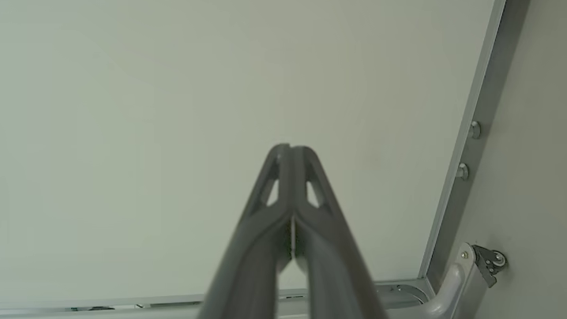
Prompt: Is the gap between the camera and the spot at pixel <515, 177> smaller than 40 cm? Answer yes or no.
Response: no

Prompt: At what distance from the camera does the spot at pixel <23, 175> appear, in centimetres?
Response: It's roughly 72.4 cm from the lens.

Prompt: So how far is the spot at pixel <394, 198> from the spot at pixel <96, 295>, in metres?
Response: The distance is about 0.711 m.

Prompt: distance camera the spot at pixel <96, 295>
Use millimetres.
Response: Approximately 911 mm.

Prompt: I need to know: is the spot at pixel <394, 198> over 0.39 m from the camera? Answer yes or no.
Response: yes

